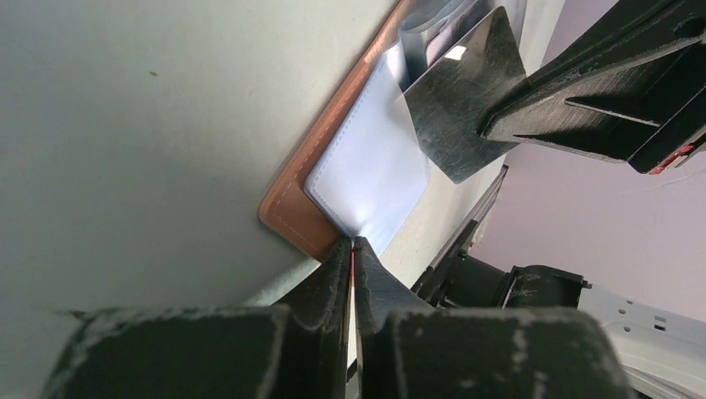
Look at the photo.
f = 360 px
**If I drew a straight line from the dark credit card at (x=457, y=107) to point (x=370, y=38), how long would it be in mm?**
~54 millimeters

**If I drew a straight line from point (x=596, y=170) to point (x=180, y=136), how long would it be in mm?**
~690 millimeters

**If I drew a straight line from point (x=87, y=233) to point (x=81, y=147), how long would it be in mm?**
~16 millimeters

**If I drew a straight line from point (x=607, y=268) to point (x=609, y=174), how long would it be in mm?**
~175 millimeters

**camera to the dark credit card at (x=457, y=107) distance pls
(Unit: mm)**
Depth: 151 millimeters.

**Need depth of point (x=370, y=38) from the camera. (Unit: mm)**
Looks like 115 millimeters.

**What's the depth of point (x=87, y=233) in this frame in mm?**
Maybe 62 millimeters.

